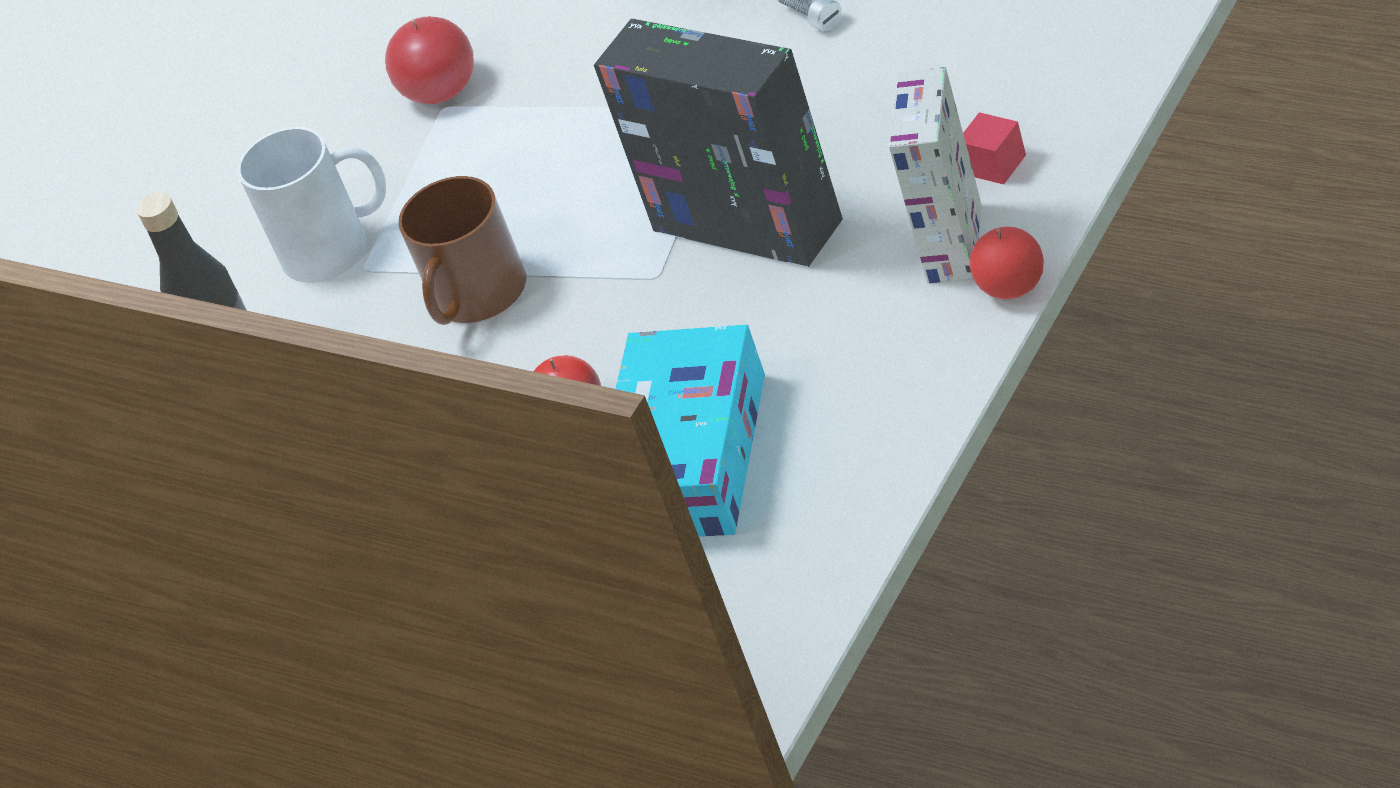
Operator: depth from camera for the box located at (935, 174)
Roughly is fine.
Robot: Measured from the camera, the box located at (935, 174) is 2.5 m away.
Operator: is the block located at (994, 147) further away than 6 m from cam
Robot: No.
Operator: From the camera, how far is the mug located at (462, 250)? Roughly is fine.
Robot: The camera is separated from the mug located at (462, 250) by 2.7 m.
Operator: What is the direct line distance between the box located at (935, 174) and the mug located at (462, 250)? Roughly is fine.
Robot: distance from the box located at (935, 174) to the mug located at (462, 250) is roughly 0.4 m
